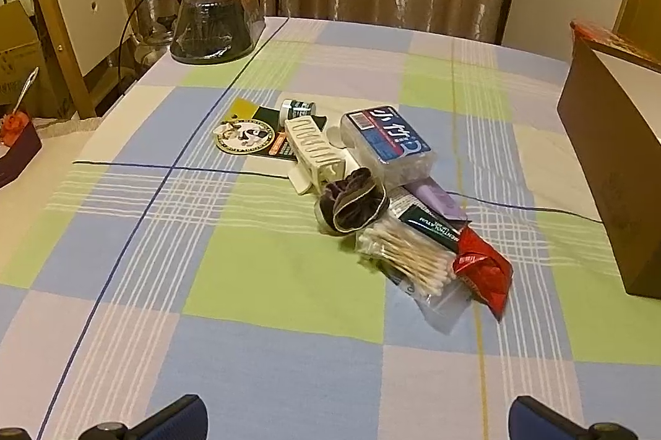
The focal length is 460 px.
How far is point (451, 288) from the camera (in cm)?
33.7
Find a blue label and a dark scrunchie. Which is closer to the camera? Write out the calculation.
Blue label: at (390, 144), depth ≈ 37.0 cm
Dark scrunchie: at (353, 199), depth ≈ 33.5 cm
Compare the depths: 33.5 < 37.0
Closer to the camera: dark scrunchie
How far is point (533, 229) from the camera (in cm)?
39.7
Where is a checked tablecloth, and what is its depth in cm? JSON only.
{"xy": [257, 363], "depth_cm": 29.3}
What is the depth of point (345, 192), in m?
0.341
